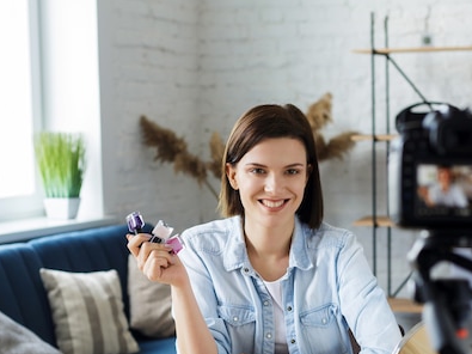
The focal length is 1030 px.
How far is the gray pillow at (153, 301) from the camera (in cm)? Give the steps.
Edges: (133, 256), (139, 334)
Actual span ≈ 31.4 cm
Span in pixels = √((139 - 133)² + (334 - 256)²) = 78 px
Depth = focal length · actual span / span in pixels = 1030 · 31.4 / 78 = 414.6 cm
